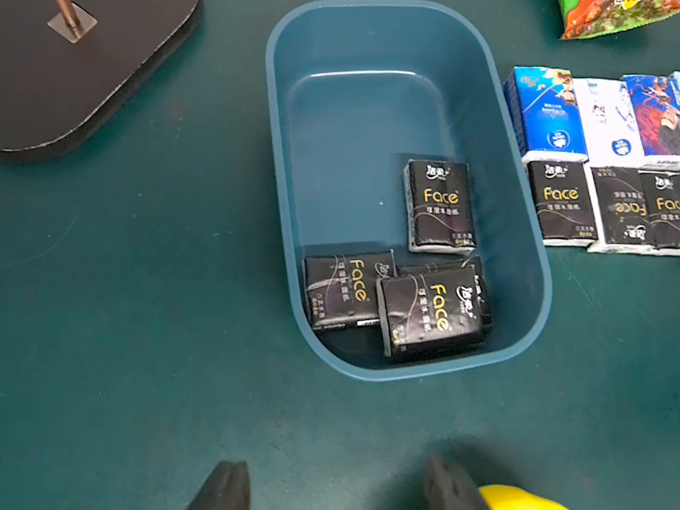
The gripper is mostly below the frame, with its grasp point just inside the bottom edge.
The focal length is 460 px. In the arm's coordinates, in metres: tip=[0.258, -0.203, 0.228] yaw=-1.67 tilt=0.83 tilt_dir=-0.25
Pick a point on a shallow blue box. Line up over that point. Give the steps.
Shallow blue box: at (359, 129)
Where the gripper would land: (287, 437)
Error right in the picture: about 0.047 m
Error up in the picture: about 0.208 m
Picture right, in the arm's axes = (cos(yaw), sin(yaw)) = (cos(-1.67), sin(-1.67)) = (-0.099, -0.995)
Picture up, in the arm's axes = (-sin(yaw), cos(yaw)) = (0.995, -0.099)
Move = error right * picture right + error up * picture up = 0.047 * (-0.099, -0.995) + 0.208 * (0.995, -0.099) = (0.202, -0.067) m
Goal = tip + move = (0.258, -0.203) + (0.202, -0.067) = (0.460, -0.270) m
Distance to move = sqrt(0.202^2 + (-0.067)^2) = 0.213 m
Lined up already (within 0.02 m)? 0.213 >= 0.02, so no
